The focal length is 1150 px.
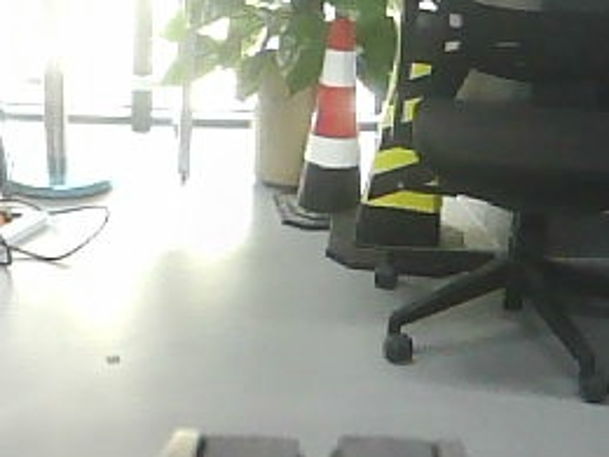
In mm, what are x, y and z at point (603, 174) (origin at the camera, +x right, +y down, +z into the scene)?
(496, -90, 1934)

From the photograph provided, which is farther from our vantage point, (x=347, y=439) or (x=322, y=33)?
(x=322, y=33)

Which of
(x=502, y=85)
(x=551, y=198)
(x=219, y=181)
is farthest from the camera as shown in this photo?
(x=219, y=181)

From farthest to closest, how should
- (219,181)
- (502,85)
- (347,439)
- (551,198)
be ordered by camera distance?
(219,181) → (502,85) → (551,198) → (347,439)

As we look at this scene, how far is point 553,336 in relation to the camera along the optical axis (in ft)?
7.67

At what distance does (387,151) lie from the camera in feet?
8.54

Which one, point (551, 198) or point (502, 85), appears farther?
point (502, 85)

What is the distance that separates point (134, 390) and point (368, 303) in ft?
2.06

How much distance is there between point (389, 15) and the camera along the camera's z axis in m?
2.86

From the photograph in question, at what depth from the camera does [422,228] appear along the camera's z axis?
2650 mm

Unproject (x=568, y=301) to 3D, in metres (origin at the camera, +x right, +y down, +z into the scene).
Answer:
(0.574, 0.158, 2.524)

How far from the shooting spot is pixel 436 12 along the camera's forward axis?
242.3 cm

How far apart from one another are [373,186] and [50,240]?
759 millimetres

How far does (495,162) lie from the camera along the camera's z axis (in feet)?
6.41

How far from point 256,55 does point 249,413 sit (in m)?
1.29

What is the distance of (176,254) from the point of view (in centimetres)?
262.3

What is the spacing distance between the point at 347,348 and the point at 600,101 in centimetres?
73.3

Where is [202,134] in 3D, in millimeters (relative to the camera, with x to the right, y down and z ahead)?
(-310, -288, 3543)

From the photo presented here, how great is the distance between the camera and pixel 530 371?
217.6 centimetres

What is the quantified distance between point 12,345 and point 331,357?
59.5cm

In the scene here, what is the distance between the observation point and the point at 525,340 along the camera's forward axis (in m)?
2.30

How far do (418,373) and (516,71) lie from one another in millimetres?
670
